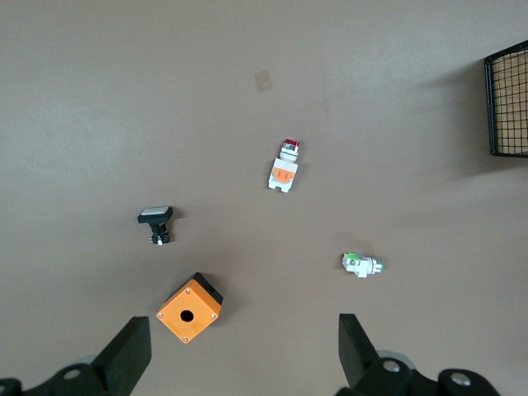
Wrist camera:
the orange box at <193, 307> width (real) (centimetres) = 9.6
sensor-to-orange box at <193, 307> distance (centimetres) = 51.2
